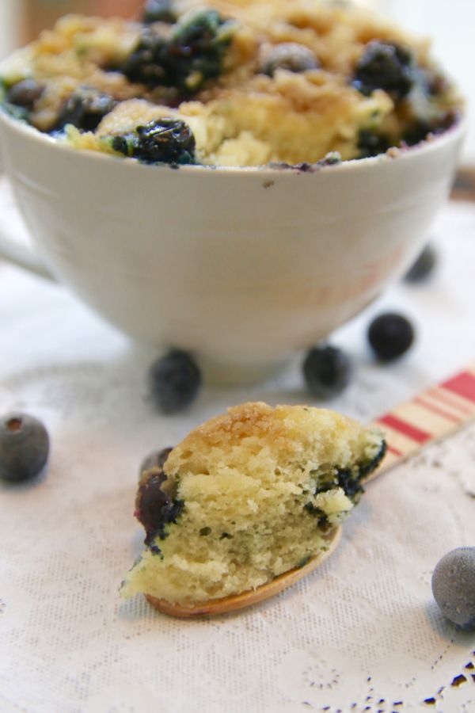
Does the scattered blueberry at (174, 382) have a width larger than 0.03 metres? (Y/N) N
